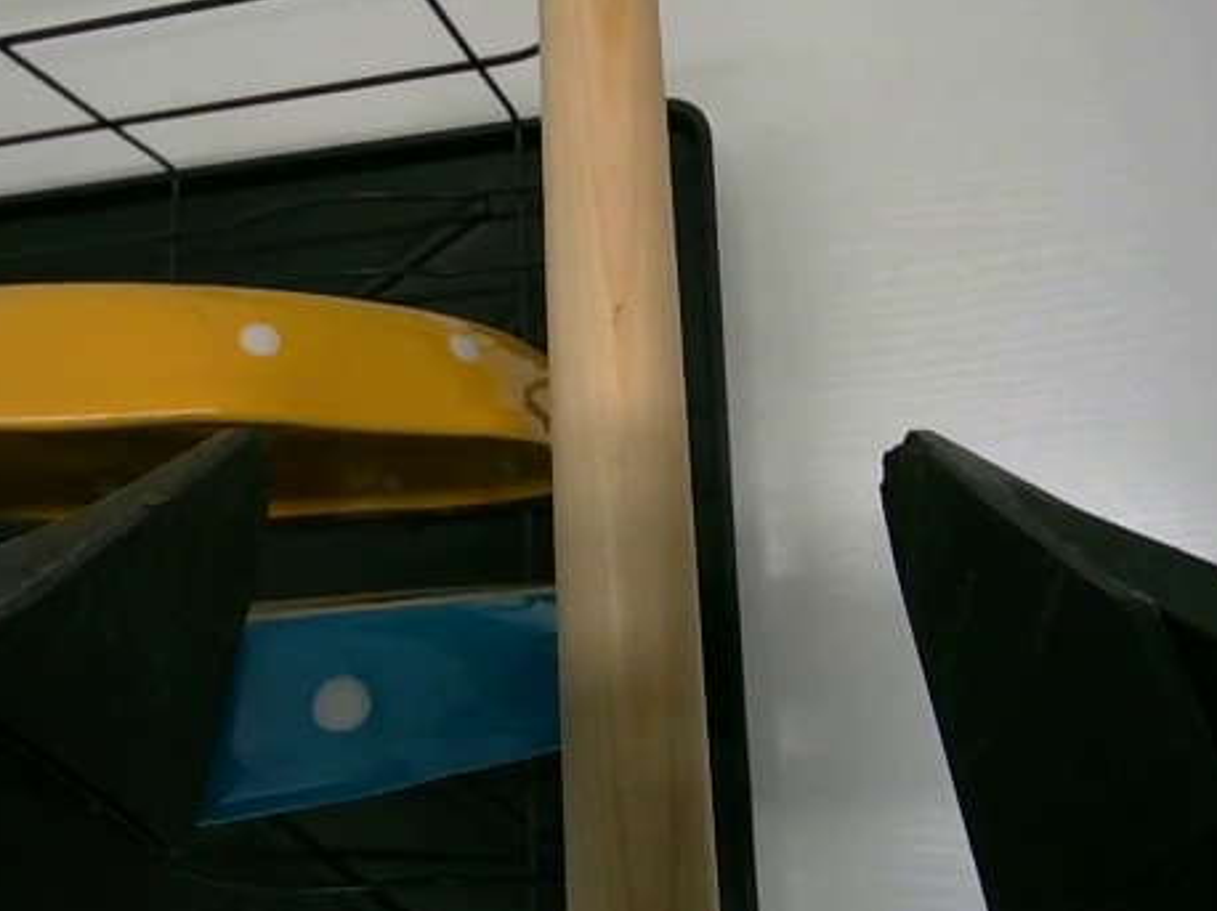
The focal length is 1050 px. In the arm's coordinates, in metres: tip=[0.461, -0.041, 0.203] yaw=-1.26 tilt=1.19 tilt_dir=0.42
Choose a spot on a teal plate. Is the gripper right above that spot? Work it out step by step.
Teal plate: pixel (389, 705)
Going straight down, the gripper lands at: (573, 456)
Gap right in the image ≈ -0.035 m
Gap up in the image ≈ -0.034 m
Image right, in the arm's axes = (cos(yaw), sin(yaw)) = (cos(-1.26), sin(-1.26)) = (0.306, -0.952)
Image up, in the arm's axes = (-sin(yaw), cos(yaw)) = (0.952, 0.306)
Move = gap right × image right + gap up × image up = -0.035 × (0.306, -0.952) + (-0.034) × (0.952, 0.306) = (-0.043, 0.023) m
Goal = tip + move = (0.461, -0.041) + (-0.043, 0.023) = (0.418, -0.018) m
Distance to move = √((-0.043)² + 0.023²) = 0.049 m
Lined up (within 0.02 m)? 0.049 ≥ 0.02, so no
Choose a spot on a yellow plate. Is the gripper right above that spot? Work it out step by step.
Yellow plate: pixel (123, 389)
Going straight down, the gripper lands at: (573, 456)
Gap right in the image ≈ -0.068 m
Gap up in the image ≈ 0.011 m
Image right, in the arm's axes = (cos(yaw), sin(yaw)) = (cos(-1.26), sin(-1.26)) = (0.306, -0.952)
Image up, in the arm's axes = (-sin(yaw), cos(yaw)) = (0.952, 0.306)
Move = gap right × image right + gap up × image up = -0.068 × (0.306, -0.952) + 0.011 × (0.952, 0.306) = (-0.010, 0.068) m
Goal = tip + move = (0.461, -0.041) + (-0.010, 0.068) = (0.451, 0.027) m
Distance to move = √((-0.010)² + 0.068²) = 0.069 m
Lined up (within 0.02 m)? 0.069 ≥ 0.02, so no
